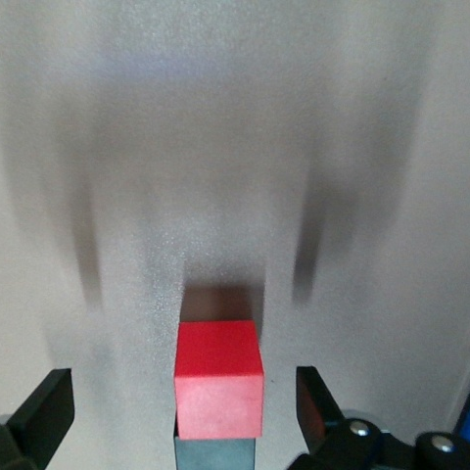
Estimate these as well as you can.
<question>You're trying to reach the small red cube. Move left or right?
a. left b. right</question>
<answer>b. right</answer>
